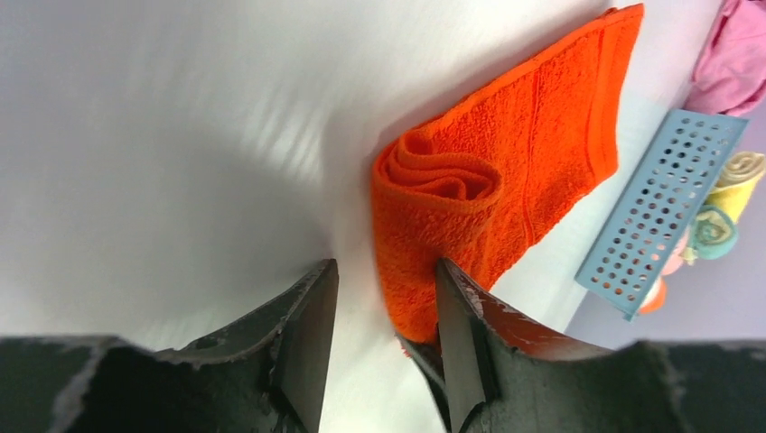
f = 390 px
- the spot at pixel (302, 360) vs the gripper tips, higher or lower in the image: lower
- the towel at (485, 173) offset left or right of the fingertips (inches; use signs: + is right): +1.6
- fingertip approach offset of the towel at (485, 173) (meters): 0.029
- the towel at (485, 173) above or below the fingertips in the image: above
